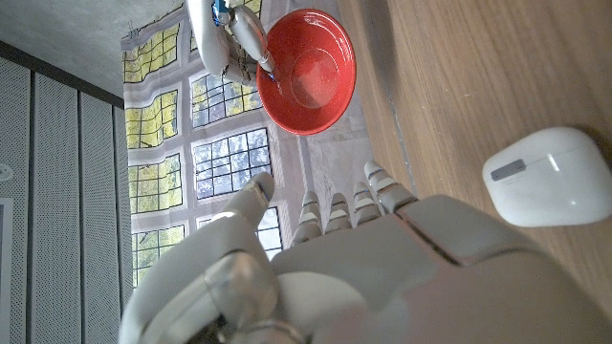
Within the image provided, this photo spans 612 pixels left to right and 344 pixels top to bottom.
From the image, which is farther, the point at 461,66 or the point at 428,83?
the point at 428,83

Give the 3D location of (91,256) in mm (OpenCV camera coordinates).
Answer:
(-1159, 400, 1176)

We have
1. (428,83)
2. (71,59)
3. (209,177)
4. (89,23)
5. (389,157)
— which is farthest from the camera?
(71,59)

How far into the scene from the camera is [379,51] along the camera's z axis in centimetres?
37.3

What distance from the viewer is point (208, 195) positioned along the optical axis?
68.4cm

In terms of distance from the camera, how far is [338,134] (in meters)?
0.634

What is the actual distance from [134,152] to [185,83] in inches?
12.04

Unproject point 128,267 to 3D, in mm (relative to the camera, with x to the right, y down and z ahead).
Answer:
(-1080, 514, 1332)

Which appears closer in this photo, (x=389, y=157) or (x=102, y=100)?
(x=389, y=157)

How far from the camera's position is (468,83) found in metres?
0.171

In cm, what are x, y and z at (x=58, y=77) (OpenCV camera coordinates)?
(-137.0, -52.0, 120.5)

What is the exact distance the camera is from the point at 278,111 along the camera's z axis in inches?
14.34

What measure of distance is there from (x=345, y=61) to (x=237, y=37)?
156 mm

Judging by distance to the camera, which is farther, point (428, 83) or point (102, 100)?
point (102, 100)

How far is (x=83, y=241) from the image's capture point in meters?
1.160

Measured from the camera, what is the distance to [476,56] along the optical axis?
6.18 inches

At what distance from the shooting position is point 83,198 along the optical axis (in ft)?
3.921

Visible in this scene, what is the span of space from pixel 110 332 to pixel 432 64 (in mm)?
1774

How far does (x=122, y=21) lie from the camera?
3.411ft

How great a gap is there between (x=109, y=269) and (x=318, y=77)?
1582 millimetres

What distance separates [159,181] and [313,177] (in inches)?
22.61

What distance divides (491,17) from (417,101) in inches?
5.15

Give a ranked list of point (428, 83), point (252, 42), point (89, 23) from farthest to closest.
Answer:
point (89, 23) > point (252, 42) > point (428, 83)
